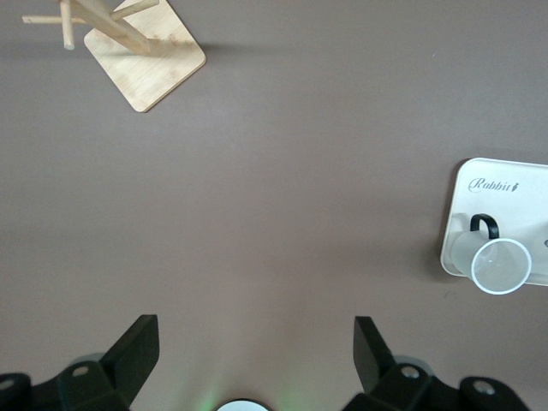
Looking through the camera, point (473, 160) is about 58.8 cm away.
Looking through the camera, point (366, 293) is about 64.4 cm away.
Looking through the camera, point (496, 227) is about 54.1 cm away.
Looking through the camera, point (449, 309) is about 64.4 cm away.
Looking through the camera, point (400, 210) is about 61.5 cm away.
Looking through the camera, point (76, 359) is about 69.4 cm away.
